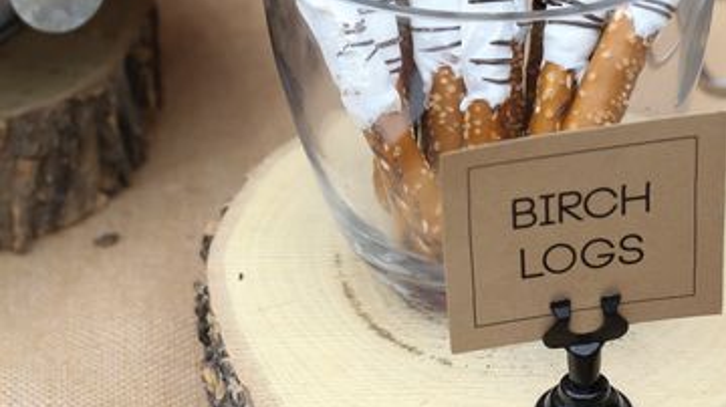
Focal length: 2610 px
1. Need depth of the kraft paper sign at (583, 228) from the camera. Give it in cm. Reply in plain English.
Seen from the camera, the kraft paper sign at (583, 228) lies at a depth of 93.5cm.
2. Need depth of the black metal sign holder at (583, 383) from the camera. Give it in cm. Reply in plain English.
Seen from the camera, the black metal sign holder at (583, 383) lies at a depth of 96.2cm.
3. Need depth of the spot at pixel (111, 315) from the camera. Give it in cm. Reply in plain English.
Seen from the camera, the spot at pixel (111, 315) lies at a depth of 115.3cm.
